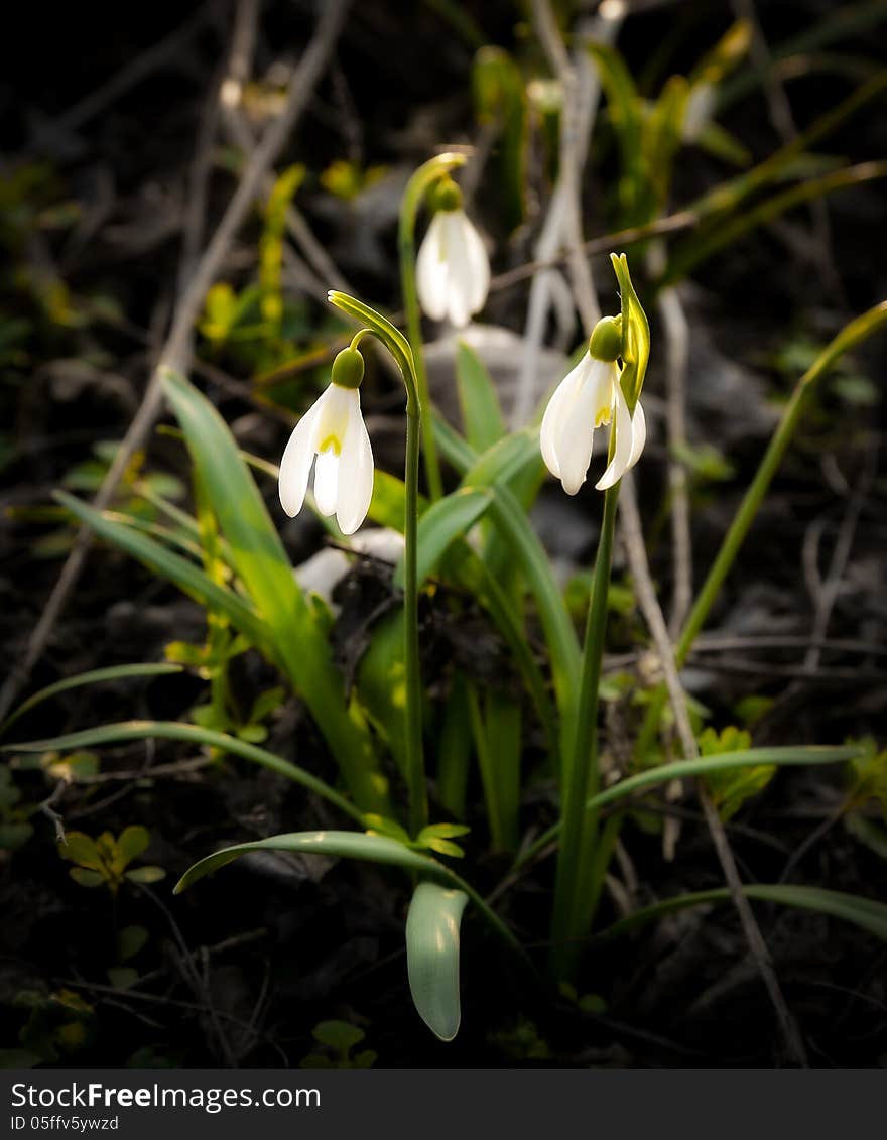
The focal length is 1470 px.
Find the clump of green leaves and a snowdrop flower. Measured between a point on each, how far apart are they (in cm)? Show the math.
Clump of green leaves: at (109, 859), depth ≈ 27.0 cm
Snowdrop flower: at (331, 451), depth ≈ 23.3 cm
Offset across the image ≈ 8.4 cm
Depth offset = 27.0 − 23.3 = 3.7 cm
Total distance = √(offset across the image² + depth offset²) = √(8.4² + 3.7²) = 9.2 cm
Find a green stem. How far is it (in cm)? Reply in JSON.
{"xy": [410, 546], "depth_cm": 23.8}
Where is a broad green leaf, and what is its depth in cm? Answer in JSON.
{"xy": [274, 585], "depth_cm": 28.4}
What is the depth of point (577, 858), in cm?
26.4
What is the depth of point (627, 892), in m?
0.287
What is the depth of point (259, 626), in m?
0.288
